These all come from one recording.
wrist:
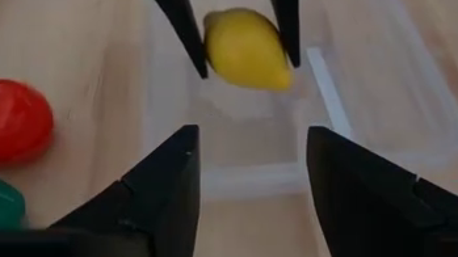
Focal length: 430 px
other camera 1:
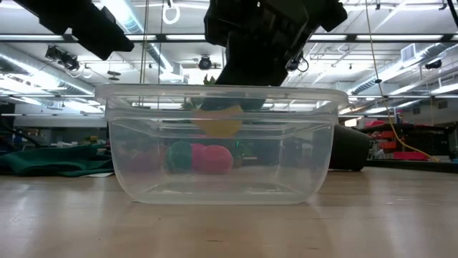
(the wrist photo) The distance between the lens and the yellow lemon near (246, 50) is 234 mm.
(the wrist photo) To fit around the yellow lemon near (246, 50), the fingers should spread 44 mm.
